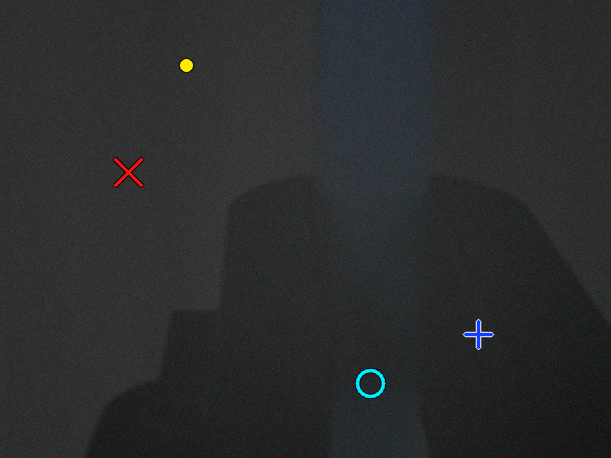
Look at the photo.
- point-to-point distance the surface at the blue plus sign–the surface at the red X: 98 mm
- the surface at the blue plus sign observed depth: 75 mm
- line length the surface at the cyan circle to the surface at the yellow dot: 83 mm
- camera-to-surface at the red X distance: 161 mm
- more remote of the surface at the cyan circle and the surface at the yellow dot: the surface at the yellow dot
